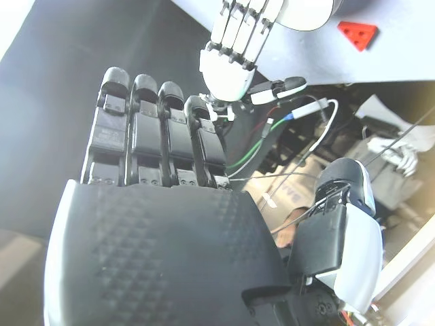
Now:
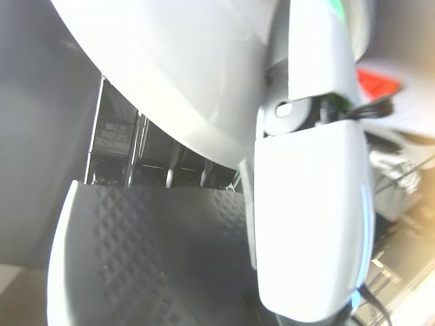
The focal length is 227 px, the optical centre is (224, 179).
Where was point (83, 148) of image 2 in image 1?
hidden
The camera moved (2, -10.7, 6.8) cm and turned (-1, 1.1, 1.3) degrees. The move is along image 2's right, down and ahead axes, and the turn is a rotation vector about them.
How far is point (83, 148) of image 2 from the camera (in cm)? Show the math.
In image 1: hidden, so can't triangulate
Estimated depth ≈ 68.0 cm
